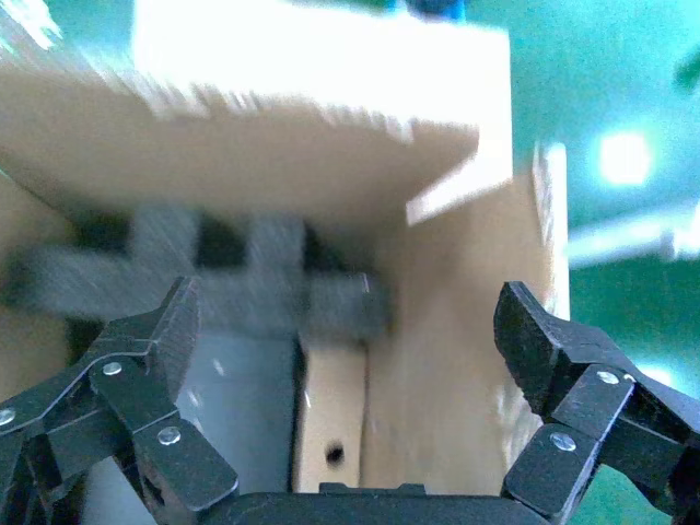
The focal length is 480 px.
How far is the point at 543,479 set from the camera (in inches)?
3.03

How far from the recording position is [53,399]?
91 mm

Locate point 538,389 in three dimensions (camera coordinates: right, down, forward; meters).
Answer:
(0.048, 0.033, 0.125)

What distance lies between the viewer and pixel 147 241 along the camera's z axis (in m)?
0.31

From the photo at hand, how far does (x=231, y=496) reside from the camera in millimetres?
73

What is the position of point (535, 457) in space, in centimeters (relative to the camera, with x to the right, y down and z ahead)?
(3.1, 3.3, 8.2)

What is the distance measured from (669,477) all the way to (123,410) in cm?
11.1

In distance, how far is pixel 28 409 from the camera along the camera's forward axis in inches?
3.45

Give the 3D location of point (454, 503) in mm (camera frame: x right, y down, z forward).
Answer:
(16, 36, 72)

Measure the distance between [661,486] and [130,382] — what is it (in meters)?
0.11

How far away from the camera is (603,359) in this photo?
0.11m

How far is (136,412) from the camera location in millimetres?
87

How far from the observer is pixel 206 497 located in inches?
2.77

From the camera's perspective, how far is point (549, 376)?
0.12 meters
